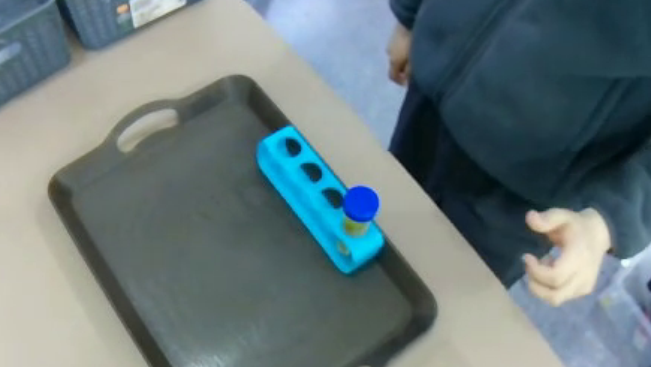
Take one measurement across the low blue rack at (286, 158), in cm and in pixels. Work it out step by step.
Actual size ≈ 17.4 cm
Edges: (269, 136), (369, 261)
Size in the image = √((369 − 269)² + (261 − 136)²) = 160 px
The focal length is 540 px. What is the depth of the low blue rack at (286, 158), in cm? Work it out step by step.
Distance = focal length × actual size ÷ size in the image = 540 × 17.4 ÷ 160 = 58.7 cm
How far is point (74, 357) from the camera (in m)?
0.559
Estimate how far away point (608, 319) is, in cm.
149.6
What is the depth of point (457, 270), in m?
0.602
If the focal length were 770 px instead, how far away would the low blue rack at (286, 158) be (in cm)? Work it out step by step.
Distance = focal length × actual size ÷ size in the image = 770 × 17.4 ÷ 160 = 83.7 cm
